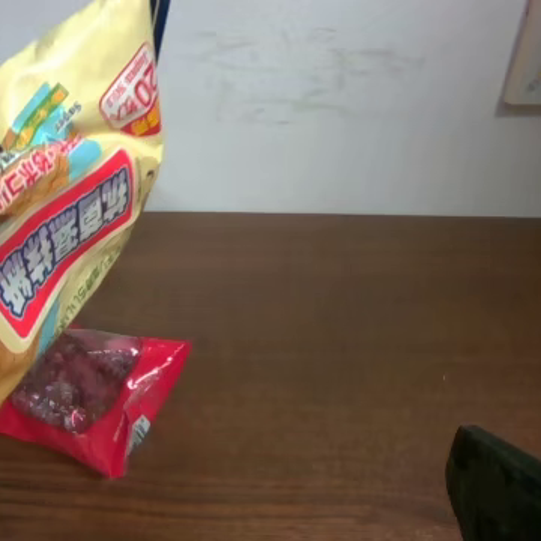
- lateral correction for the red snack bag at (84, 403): left
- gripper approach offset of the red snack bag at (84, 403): 6.1 inches
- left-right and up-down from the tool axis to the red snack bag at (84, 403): 3.0 inches left; 4.7 inches down
